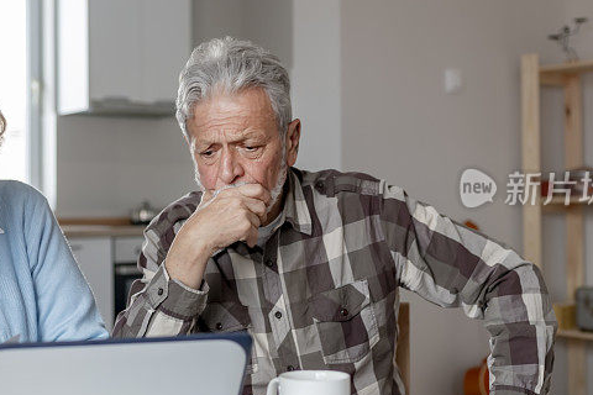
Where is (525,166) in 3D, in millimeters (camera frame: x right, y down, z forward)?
(912, -126, 3769)

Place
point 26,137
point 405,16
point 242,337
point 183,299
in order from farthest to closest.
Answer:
point 26,137 → point 405,16 → point 183,299 → point 242,337

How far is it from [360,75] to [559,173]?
1.09 metres

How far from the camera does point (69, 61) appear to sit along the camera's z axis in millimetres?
5001

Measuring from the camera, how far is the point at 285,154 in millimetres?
1636

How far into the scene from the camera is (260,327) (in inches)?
62.6

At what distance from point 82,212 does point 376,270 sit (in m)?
3.68

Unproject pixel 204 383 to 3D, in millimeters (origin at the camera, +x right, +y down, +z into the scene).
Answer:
(-93, 188, 936)

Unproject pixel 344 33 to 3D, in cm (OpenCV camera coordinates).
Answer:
(16, -57, 323)

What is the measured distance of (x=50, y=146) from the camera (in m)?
5.08

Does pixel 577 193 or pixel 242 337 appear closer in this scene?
pixel 242 337

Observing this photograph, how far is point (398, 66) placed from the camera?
3.40m

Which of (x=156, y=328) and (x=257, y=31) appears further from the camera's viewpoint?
(x=257, y=31)

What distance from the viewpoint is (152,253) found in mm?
1635

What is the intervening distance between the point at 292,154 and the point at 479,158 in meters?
2.13

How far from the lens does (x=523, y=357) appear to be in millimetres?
1548

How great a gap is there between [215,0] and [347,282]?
436 centimetres

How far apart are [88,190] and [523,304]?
3900 millimetres

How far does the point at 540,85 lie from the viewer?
3.91m

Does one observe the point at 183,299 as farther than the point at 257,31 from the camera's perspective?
No

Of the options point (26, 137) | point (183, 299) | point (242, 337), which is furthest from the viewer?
point (26, 137)

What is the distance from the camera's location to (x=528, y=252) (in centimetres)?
375

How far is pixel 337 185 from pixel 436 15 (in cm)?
201
